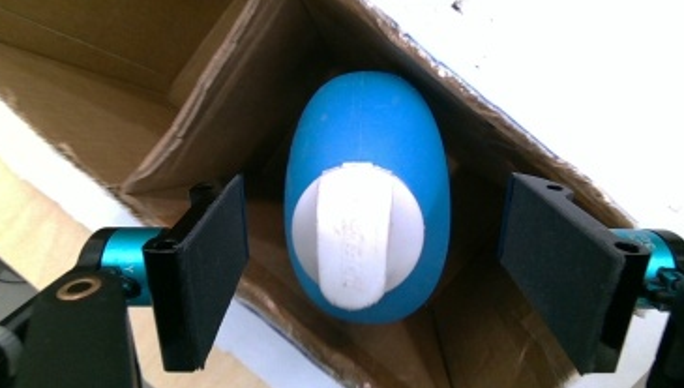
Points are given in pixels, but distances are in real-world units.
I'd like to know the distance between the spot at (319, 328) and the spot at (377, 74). ~9.1 cm
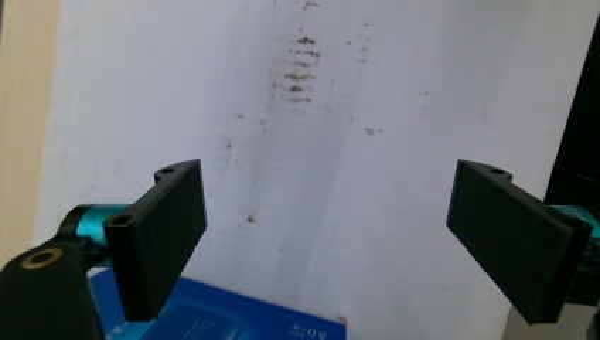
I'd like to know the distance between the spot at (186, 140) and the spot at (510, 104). ~30.4 cm
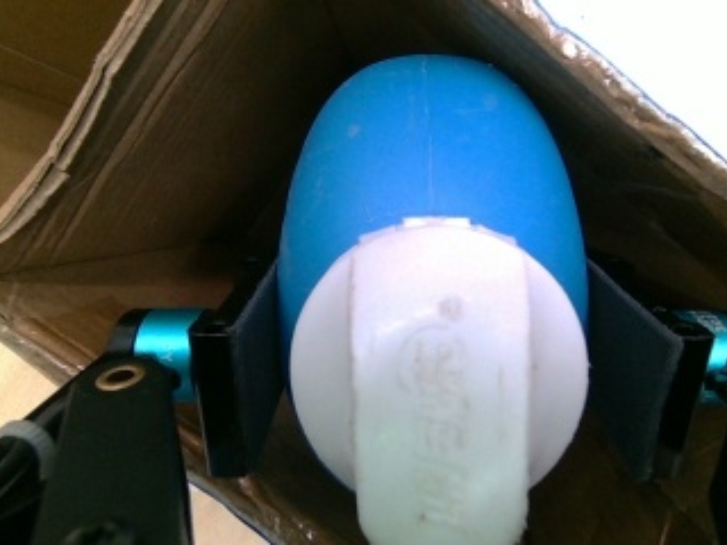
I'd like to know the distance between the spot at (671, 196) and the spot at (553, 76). ~3.2 cm
